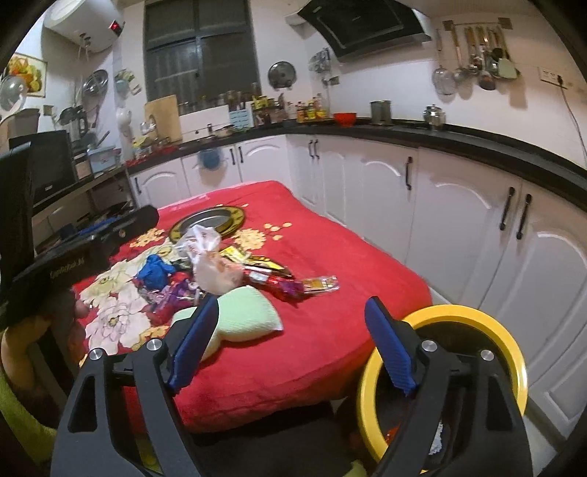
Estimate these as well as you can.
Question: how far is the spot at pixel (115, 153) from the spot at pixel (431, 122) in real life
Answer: Roughly 2022 mm.

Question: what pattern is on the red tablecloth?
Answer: Large flowers

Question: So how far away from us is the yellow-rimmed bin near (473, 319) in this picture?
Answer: Roughly 251 mm.

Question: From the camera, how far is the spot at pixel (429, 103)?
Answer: Roughly 948 mm.

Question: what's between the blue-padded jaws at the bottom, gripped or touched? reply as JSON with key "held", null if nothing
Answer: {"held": null}

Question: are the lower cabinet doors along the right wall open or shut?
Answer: Shut

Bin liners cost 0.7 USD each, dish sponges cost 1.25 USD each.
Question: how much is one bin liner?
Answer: One bin liner costs 0.7 USD.

